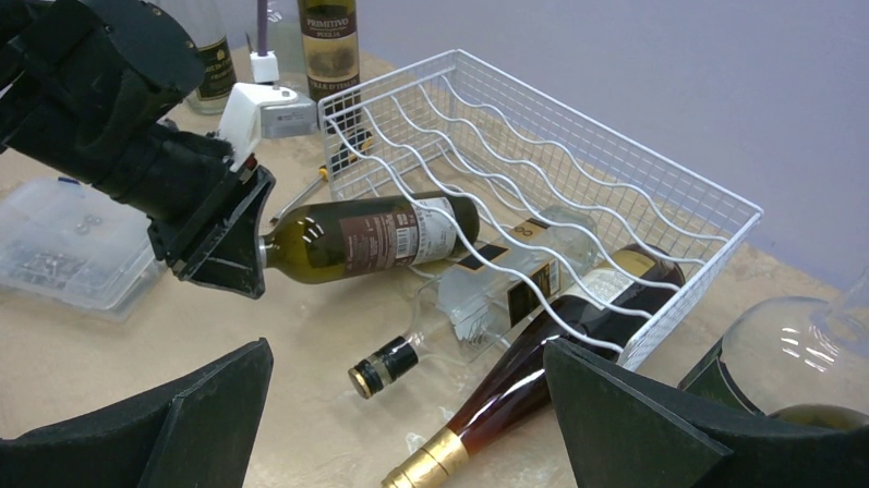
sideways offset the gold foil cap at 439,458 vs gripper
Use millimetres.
right by 21 millimetres
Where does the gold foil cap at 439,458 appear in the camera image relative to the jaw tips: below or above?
below
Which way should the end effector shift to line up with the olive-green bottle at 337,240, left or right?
left
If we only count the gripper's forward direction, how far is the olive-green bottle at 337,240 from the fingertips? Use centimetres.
about 21.6 centimetres
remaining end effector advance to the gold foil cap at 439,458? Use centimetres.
about 6.1 centimetres
